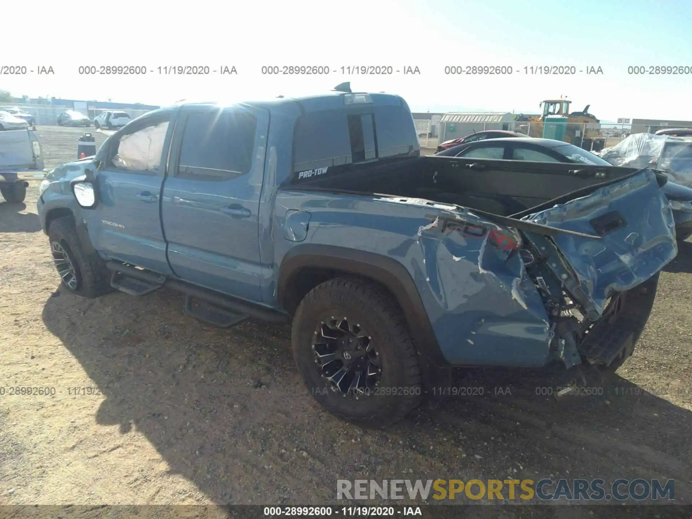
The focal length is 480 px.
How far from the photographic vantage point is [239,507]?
8.38ft

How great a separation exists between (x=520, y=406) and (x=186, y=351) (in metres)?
2.71

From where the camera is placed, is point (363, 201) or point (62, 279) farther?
point (62, 279)

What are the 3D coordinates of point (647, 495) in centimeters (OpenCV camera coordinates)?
(162, 127, 260)

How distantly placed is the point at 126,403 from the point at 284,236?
1.67 metres

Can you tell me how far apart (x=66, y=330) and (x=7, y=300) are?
45.7 inches

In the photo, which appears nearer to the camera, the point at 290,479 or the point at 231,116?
the point at 290,479

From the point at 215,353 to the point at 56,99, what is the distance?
224 ft

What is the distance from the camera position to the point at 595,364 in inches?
103

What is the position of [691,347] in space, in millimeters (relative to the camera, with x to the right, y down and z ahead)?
(2967, 753, 4160)

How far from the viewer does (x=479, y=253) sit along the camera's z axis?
240cm

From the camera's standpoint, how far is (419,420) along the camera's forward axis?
3.24 meters

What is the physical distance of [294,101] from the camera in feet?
11.3

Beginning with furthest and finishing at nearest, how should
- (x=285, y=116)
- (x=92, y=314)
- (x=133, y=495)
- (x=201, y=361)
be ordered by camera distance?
(x=92, y=314), (x=201, y=361), (x=285, y=116), (x=133, y=495)

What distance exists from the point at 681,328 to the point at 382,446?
3.31 meters

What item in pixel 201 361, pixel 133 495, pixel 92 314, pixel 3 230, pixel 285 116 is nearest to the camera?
pixel 133 495

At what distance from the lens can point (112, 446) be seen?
303 cm

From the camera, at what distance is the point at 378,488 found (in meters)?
2.68

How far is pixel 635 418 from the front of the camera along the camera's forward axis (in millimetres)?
3232

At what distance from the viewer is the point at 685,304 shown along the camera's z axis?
512 cm

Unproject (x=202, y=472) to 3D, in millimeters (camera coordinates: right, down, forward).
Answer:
(-828, 1227, 2797)

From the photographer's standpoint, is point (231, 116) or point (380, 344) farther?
point (231, 116)

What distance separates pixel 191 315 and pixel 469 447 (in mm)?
2250
